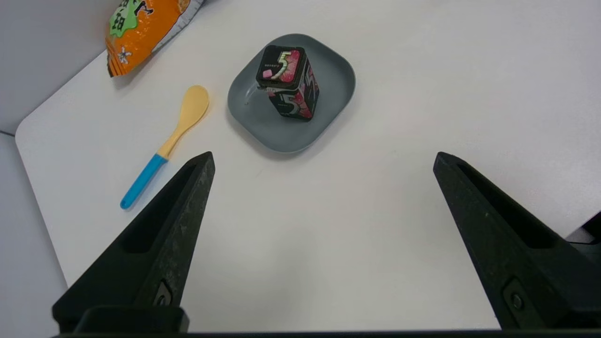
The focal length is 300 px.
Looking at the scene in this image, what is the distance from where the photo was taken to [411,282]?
0.28 meters

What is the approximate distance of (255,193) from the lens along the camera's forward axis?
344mm

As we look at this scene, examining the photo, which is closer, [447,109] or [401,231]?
[401,231]

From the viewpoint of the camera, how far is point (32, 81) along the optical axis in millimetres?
451

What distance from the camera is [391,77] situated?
0.34m

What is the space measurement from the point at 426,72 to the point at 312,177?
0.562 ft

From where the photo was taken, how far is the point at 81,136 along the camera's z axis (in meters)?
0.44

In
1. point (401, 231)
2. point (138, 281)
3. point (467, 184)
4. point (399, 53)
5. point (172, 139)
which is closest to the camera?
point (138, 281)

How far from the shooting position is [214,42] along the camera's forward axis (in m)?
0.42

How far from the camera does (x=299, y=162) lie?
0.34 m

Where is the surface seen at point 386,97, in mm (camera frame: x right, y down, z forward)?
(96, -82, 336)

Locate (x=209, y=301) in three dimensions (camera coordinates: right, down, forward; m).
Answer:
(-0.097, 0.139, 0.323)

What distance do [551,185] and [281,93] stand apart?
0.861 feet

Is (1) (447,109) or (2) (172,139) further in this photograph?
(2) (172,139)

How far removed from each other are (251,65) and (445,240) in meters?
0.29

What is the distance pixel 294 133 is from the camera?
0.35 metres

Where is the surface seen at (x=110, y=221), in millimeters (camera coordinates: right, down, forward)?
(-243, 64, 385)

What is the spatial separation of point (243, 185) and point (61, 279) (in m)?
0.27

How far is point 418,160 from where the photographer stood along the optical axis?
30.8cm

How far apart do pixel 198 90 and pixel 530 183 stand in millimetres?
380

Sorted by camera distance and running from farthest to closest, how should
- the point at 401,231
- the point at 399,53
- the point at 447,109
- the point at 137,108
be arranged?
the point at 137,108, the point at 399,53, the point at 447,109, the point at 401,231

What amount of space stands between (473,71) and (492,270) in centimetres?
29.5

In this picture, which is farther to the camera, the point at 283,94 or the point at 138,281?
the point at 283,94
